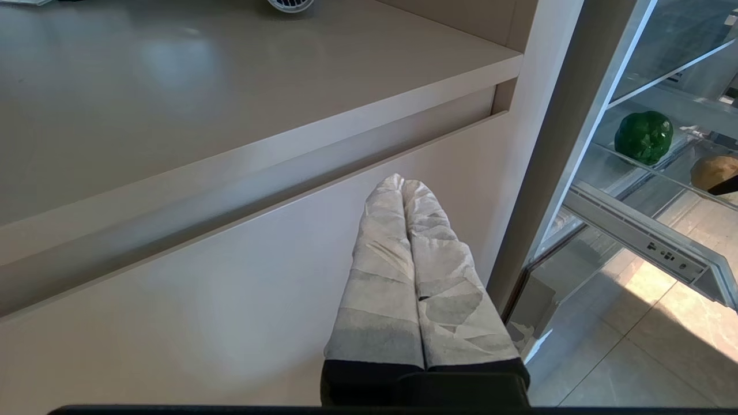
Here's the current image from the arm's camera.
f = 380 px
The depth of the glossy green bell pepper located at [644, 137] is 58.5 centimeters.
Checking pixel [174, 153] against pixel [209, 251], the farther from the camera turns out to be pixel [209, 251].
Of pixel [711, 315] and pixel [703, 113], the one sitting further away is pixel [711, 315].
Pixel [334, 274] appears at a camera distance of 32.2 centimeters.
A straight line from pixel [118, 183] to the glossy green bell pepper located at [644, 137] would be 69.1 centimeters long.
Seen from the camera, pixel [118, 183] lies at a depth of 18.3 centimeters.
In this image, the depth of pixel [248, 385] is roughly 34.4 centimeters.
